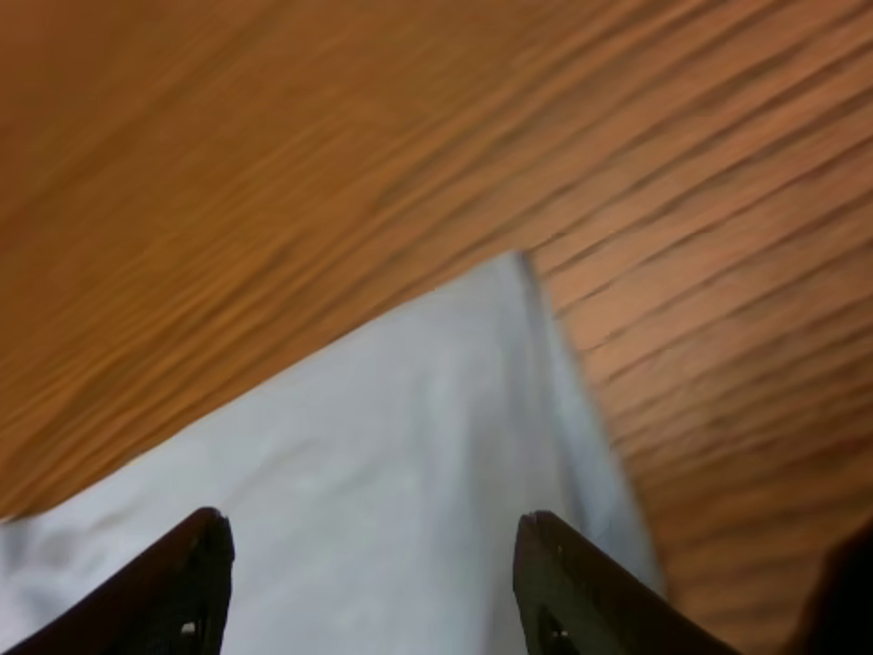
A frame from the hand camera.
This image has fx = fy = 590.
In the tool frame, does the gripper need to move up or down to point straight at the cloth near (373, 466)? Down
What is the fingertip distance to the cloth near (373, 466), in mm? Approximately 90mm
